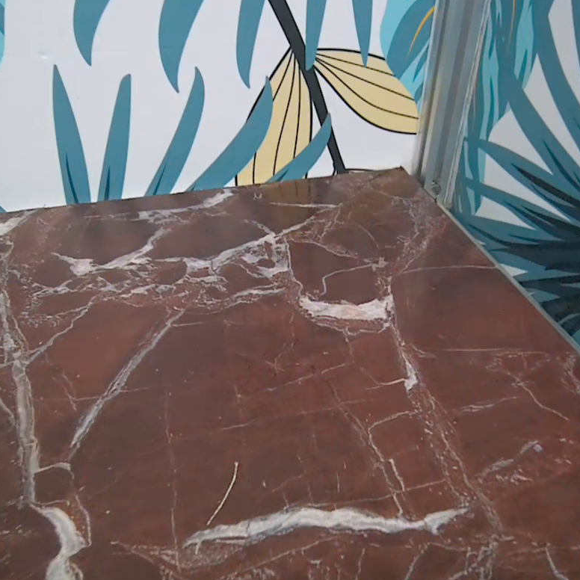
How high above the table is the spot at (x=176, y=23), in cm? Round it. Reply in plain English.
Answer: It's 12 cm up.
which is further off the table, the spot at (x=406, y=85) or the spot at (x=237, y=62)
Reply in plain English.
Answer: It's the spot at (x=237, y=62).
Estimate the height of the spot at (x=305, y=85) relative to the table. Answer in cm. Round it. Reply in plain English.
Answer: It's 7 cm up.
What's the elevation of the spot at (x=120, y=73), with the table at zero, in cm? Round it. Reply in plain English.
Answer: Its height is 9 cm.
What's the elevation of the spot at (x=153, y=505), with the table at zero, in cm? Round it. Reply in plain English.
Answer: It's 0 cm up.
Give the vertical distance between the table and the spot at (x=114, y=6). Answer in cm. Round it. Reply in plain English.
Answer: It's 13 cm up.
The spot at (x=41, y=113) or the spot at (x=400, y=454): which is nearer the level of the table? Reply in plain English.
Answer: It's the spot at (x=400, y=454).
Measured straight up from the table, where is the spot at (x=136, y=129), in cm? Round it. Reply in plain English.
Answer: Its height is 4 cm.
